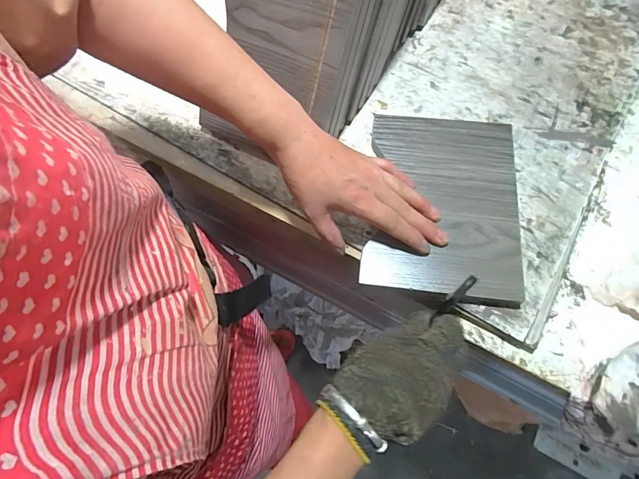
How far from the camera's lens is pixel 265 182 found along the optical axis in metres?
0.409

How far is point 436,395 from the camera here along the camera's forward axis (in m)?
0.297

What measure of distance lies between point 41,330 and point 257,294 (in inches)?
11.55

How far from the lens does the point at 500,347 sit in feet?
1.145

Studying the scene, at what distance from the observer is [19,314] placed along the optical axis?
5.11 inches

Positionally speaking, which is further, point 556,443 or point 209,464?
point 556,443

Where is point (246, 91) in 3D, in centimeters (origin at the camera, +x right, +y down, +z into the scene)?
(-5.7, -11.5, 29.9)

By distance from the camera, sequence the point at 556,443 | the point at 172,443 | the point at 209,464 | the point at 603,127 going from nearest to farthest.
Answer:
the point at 172,443 < the point at 209,464 < the point at 603,127 < the point at 556,443

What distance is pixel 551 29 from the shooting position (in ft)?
1.566

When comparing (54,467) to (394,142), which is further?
(394,142)

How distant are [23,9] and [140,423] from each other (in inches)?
9.21

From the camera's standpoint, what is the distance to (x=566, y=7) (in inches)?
19.34

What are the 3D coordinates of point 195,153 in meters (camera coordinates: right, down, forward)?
(-0.138, -0.096, 0.428)

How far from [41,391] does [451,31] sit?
54.0cm

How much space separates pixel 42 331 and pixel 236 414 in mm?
289

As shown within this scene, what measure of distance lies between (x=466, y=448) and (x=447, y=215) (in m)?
1.000

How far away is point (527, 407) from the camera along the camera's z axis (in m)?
0.581

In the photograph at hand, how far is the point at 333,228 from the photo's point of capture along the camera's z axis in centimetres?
35.6

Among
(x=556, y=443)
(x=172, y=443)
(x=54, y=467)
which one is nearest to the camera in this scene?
(x=54, y=467)

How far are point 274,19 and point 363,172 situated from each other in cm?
16.1

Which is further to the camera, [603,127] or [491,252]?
[603,127]

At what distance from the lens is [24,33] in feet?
0.744

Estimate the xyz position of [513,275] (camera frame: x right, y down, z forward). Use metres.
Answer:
(0.174, 0.032, 0.344)
